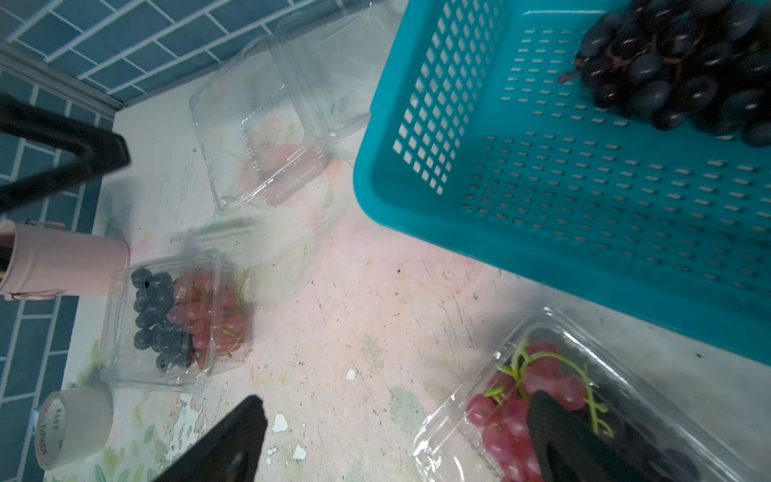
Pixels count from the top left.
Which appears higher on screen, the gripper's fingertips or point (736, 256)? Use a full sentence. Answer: In the shot, point (736, 256) appears higher than the gripper's fingertips.
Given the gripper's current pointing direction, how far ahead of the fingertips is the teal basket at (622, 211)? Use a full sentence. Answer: The approach depth from the fingertips to the teal basket at (622, 211) is about 13.3cm.
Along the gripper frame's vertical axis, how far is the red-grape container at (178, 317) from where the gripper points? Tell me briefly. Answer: It's 10.5cm down in the gripper's frame.
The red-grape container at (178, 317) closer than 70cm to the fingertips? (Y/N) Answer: Y
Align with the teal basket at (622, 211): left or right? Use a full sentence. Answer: The side of the gripper that the teal basket at (622, 211) is on is the right.
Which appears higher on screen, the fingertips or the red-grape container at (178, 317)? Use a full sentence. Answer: In the photo, the red-grape container at (178, 317) appears higher than the fingertips.
